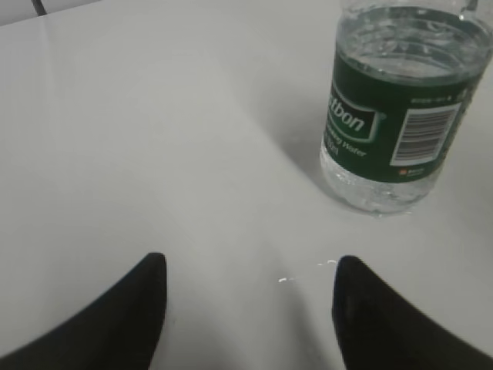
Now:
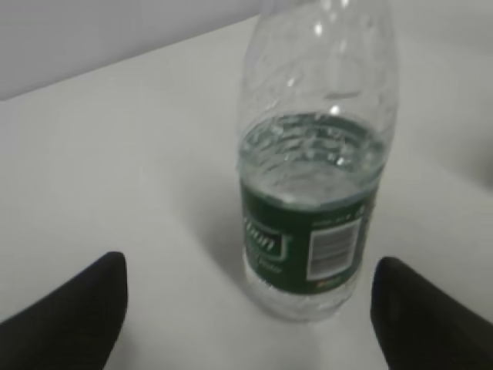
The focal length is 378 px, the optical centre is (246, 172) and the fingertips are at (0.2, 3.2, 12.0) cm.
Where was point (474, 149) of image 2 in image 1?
out of view
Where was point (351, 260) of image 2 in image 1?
[438, 152]
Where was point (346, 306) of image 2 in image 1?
[420, 205]
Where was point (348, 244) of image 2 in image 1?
[441, 131]
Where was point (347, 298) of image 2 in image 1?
[423, 195]
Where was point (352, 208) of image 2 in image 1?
[454, 89]
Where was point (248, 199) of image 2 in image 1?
[341, 78]
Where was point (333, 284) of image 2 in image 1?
[415, 175]
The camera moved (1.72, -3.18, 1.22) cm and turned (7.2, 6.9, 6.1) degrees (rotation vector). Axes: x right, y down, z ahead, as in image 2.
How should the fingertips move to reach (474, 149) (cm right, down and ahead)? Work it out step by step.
In image 1: out of view, so can't triangulate
Estimated depth ≈ 27.1 cm
Right of the camera ≈ 16.1 cm
Down from the camera ≈ -1.6 cm
Offset = (right, down, depth) - fingertips = (16.1, -1.6, 27.1) - (0.2, 3.2, 12.0) = (15.9, -4.8, 15.1) cm
Would the fingertips close on that exact spot? no
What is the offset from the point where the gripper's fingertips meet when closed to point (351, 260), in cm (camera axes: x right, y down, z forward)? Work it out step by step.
In image 1: (438, 152)
Lens distortion: small
Without the rotation = (438, 152) rotated by (-7.2, -6.9, -6.1) degrees = (383, 182)
Parallax in y = 182 - 260 = -78 px
Pixels from centre = 182 - 172 = 10 px
Depth = (focal length * move down - pixels from centre * move ahead) / parallax = (378 * (-3.18) - 10 * 1.22) / (-78) = (-1202.04 - 12.2) / (-78) = -1214.24 / (-78) = 15.6 cm
Right of the camera = (x - centre x) * depth / focal length = (351 - 246) * 15.6 / 378 = 4.3 cm
Down from the camera = (y - centre y) * depth / focal length = (260 - 172) * 15.6 / 378 = 3.6 cm
Offset = (right, down, depth) - fingertips = (4.3, 3.6, 15.6) - (0.2, 3.2, 12.0) = (4.1, 0.4, 3.6) cm
Would the fingertips close on that exact spot? no
